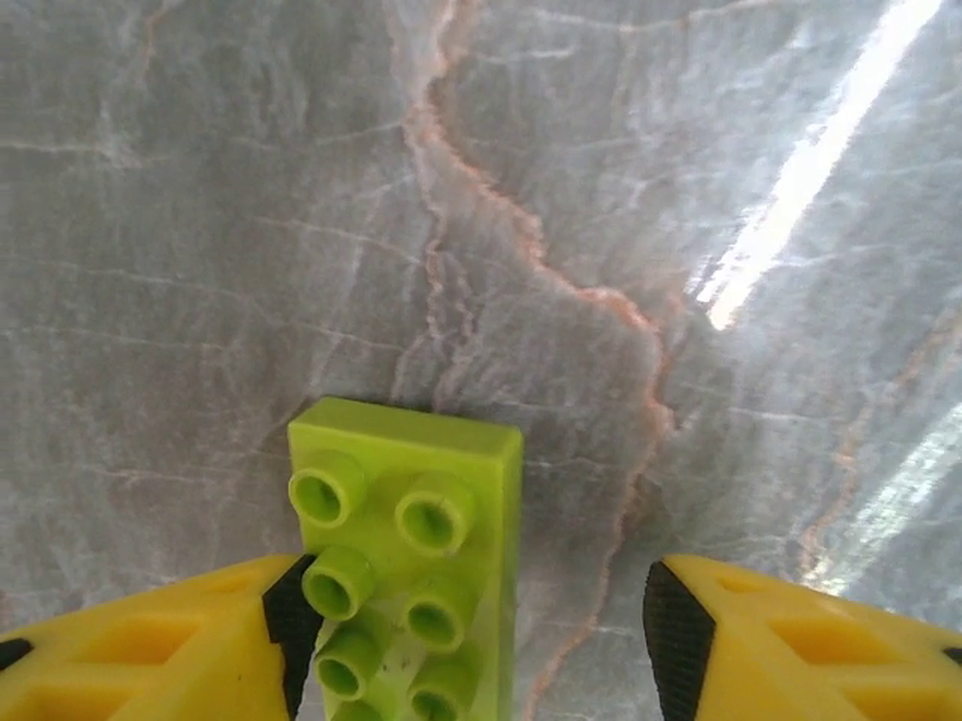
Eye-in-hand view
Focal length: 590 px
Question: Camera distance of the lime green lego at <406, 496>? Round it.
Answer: approx. 8 centimetres

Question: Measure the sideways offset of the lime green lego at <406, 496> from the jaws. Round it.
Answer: left: 1 centimetre

